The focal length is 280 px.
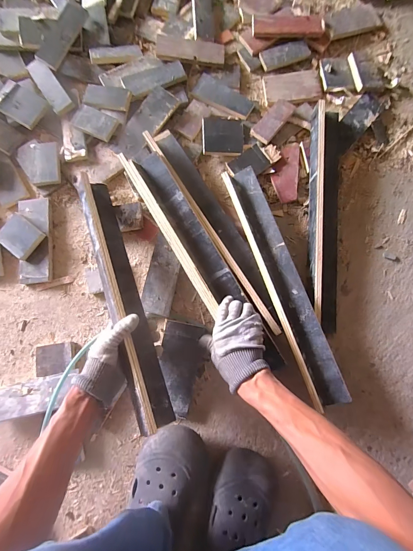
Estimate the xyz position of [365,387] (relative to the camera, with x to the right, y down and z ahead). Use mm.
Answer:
(341, 241, 592)

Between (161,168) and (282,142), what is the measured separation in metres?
0.312

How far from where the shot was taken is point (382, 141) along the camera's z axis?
67.6 centimetres

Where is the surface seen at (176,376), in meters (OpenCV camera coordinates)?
(-0.061, 0.207, 0.564)

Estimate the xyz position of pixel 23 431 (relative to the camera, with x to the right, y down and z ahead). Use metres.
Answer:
(-0.374, 0.319, 0.564)

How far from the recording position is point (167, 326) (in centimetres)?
58.2

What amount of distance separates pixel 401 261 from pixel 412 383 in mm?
267

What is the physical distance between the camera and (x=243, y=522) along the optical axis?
1.566 ft

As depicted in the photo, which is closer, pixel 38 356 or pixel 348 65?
pixel 38 356

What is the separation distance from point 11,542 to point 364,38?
3.884 feet

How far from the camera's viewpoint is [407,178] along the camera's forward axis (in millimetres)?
668

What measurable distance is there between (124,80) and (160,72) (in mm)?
90

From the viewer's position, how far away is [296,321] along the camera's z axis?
0.558m

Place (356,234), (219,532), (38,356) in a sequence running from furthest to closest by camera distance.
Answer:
(356,234) → (38,356) → (219,532)

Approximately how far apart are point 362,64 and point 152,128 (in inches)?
21.34

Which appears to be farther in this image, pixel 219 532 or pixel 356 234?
pixel 356 234

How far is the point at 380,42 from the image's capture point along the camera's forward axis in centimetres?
73.4

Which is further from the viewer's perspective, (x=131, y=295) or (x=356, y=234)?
(x=356, y=234)

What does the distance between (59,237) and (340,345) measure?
0.674 metres

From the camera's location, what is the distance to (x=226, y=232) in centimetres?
61.0

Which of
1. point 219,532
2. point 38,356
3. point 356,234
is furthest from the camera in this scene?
point 356,234

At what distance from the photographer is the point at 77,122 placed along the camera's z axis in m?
0.642

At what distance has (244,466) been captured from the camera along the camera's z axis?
512 mm
